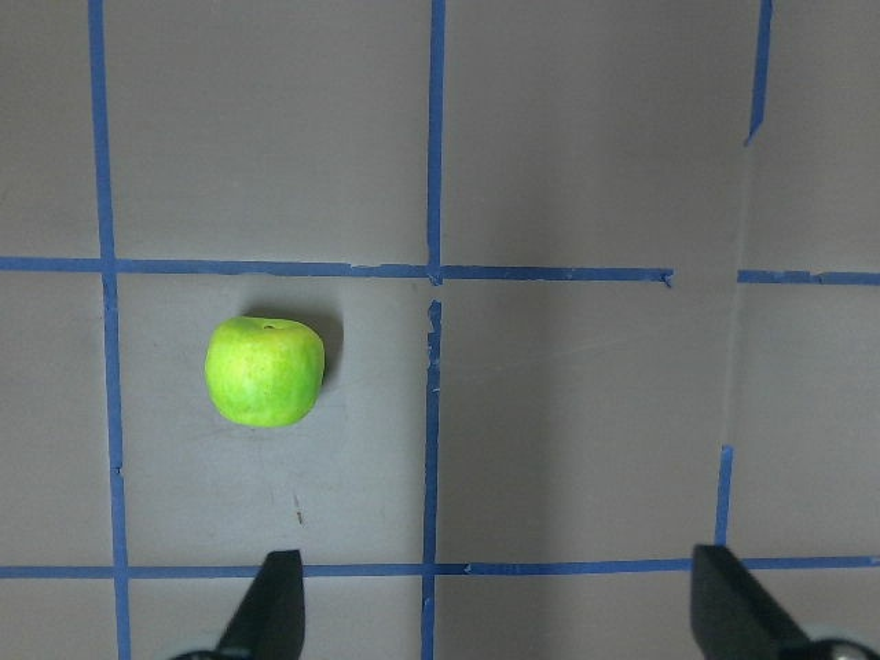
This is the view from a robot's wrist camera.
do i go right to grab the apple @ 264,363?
No.

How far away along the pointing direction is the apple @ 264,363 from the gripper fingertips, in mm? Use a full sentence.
The along-axis distance from the fingertips to the apple @ 264,363 works out to 253 mm.

